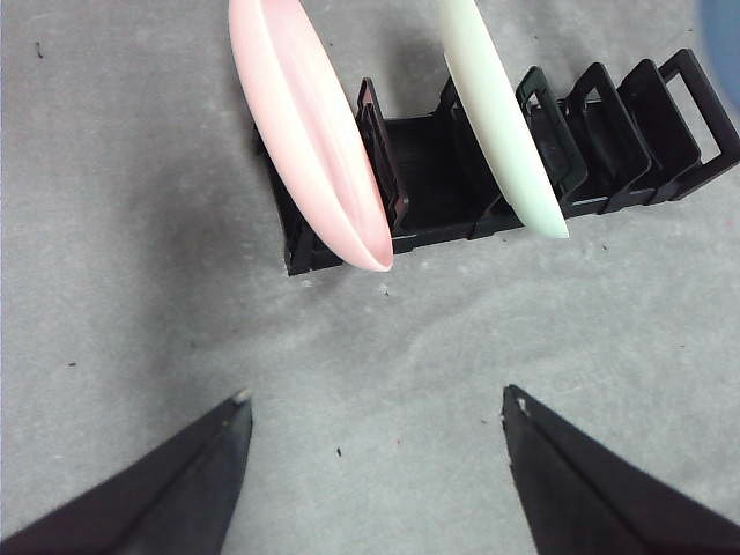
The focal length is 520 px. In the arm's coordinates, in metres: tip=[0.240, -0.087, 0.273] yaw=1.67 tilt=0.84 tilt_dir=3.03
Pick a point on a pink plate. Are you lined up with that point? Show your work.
Pink plate: at (325, 179)
Where the gripper would land, going straight down: (293, 489)
Gap right in the image: about -0.006 m (measured parallel to the ground, though from here the point appears right of the landing spot)
Gap up in the image: about 0.131 m
Image right, in the arm's axes = (cos(yaw), sin(yaw)) = (cos(1.67), sin(1.67)) = (-0.099, 0.995)
Image up, in the arm's axes = (-sin(yaw), cos(yaw)) = (-0.995, -0.099)
Move = gap right * image right + gap up * image up = -0.006 * (-0.099, 0.995) + 0.131 * (-0.995, -0.099) = (-0.130, -0.019) m
New position = tip + move = (0.240, -0.087) + (-0.130, -0.019) = (0.110, -0.106) m
Distance to move = sqrt((-0.130)^2 + (-0.019)^2) = 0.131 m
Lined up (within 0.02 m)? 0.131 >= 0.02, so no
